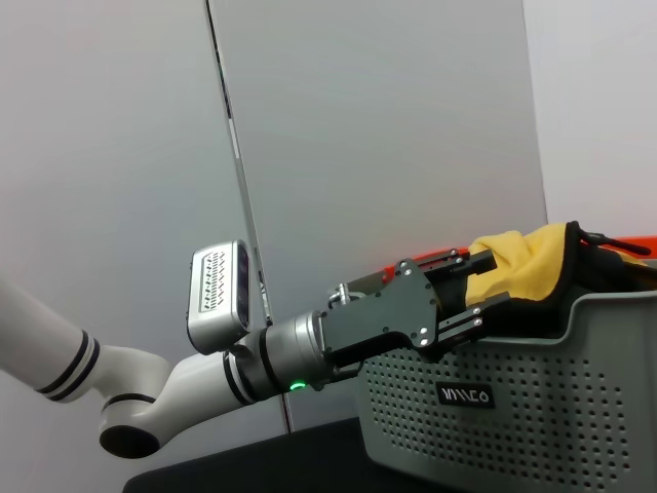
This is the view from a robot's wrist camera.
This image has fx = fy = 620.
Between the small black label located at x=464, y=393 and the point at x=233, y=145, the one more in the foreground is the small black label located at x=464, y=393.
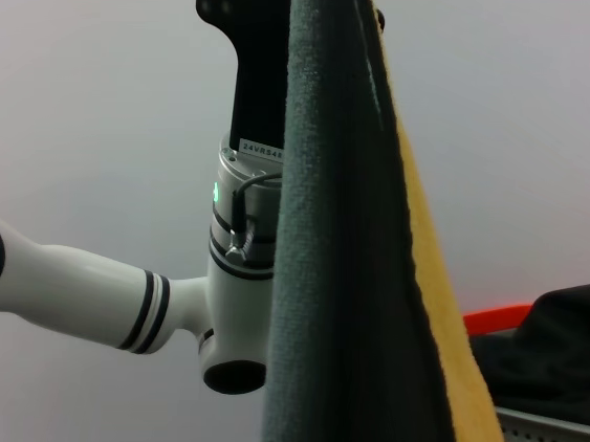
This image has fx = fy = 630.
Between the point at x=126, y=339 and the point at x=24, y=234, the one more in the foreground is the point at x=126, y=339.
